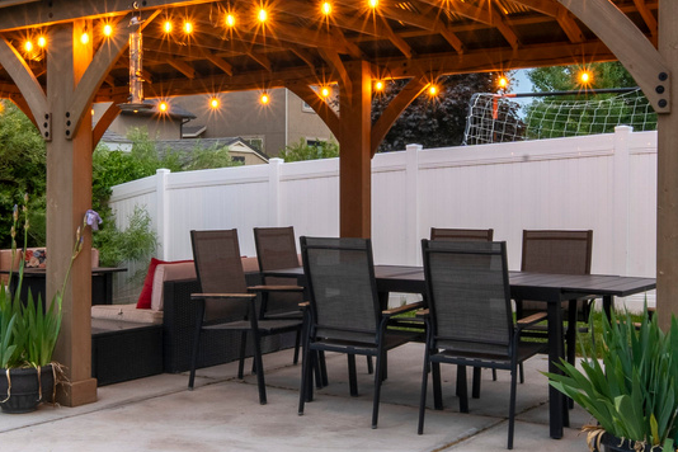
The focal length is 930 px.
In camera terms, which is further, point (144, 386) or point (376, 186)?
point (376, 186)

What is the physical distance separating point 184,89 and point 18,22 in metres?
3.88

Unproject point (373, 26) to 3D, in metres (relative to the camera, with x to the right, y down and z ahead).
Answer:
(0.27, -1.56, 7.23)

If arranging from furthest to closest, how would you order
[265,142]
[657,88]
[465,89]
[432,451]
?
[265,142], [465,89], [432,451], [657,88]

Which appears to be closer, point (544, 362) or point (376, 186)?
point (544, 362)

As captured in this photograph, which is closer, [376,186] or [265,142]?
[376,186]

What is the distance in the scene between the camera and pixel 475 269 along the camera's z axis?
16.3 feet

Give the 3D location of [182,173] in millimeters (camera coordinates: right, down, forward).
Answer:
(-2069, -695, 12142)

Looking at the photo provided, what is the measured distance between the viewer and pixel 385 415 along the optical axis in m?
5.58

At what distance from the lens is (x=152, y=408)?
5625mm

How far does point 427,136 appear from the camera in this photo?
20.1m

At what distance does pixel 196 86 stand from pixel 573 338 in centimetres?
519

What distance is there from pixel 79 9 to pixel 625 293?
11.9 feet

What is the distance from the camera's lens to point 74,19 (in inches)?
221

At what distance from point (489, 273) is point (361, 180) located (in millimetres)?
3669

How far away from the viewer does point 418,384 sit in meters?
6.51

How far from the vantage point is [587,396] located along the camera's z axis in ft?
11.6

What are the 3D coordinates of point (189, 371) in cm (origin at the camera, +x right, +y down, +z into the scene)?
(-107, 103, 663)

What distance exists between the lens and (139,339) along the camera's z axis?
6550 mm

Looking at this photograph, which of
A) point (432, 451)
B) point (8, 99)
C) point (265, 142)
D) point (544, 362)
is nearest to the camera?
point (432, 451)

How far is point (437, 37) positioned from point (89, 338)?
3.93 meters

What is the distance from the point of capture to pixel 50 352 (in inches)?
220

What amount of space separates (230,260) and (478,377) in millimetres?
1871
